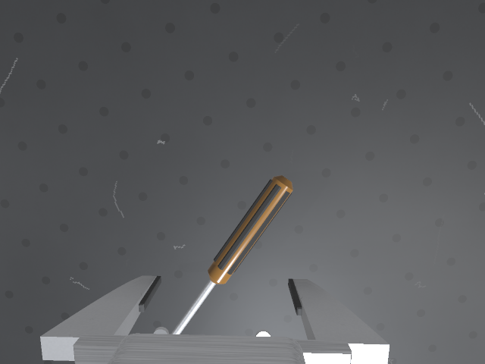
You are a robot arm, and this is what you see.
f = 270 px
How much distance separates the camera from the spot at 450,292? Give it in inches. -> 6.1 in
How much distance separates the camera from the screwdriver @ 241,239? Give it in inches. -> 5.5 in
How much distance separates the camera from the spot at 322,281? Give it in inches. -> 6.1 in
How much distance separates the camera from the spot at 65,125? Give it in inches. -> 5.7 in
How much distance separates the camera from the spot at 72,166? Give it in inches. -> 5.8 in
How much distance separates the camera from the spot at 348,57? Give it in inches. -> 5.4 in
